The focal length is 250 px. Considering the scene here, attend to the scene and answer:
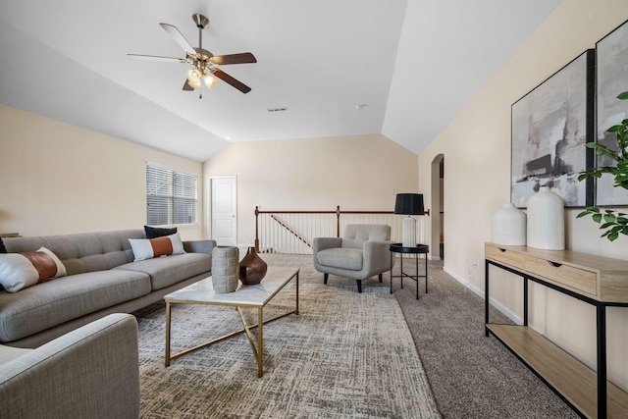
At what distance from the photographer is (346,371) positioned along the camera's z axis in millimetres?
1611

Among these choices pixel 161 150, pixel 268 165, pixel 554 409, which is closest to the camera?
pixel 554 409

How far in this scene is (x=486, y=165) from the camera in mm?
2824

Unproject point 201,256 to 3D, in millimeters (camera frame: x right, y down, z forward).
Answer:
(-1375, 577, 3100)

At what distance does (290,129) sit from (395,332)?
4.96 m

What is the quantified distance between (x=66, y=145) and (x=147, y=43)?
229 cm

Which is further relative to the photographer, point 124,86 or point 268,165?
point 268,165

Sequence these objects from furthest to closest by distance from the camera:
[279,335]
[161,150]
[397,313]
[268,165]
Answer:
[268,165]
[161,150]
[397,313]
[279,335]

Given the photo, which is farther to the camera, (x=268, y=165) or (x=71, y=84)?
(x=268, y=165)

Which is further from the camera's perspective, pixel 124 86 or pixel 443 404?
pixel 124 86

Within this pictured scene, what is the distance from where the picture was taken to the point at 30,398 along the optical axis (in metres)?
0.66

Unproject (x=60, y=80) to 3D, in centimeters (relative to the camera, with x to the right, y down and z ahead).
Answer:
(-325, -165, 324)

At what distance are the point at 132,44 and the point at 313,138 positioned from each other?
165 inches

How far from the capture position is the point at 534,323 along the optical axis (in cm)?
202

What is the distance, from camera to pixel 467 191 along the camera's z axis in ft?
10.9

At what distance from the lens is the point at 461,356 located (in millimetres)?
1766

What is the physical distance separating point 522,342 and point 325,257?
81.4 inches

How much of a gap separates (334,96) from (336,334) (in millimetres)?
3667

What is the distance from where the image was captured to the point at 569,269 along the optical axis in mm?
1275

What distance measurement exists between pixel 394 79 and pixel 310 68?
1.23 meters

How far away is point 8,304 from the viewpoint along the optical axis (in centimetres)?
151

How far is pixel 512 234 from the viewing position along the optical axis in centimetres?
193

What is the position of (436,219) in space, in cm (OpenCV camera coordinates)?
(260, 21, 539)
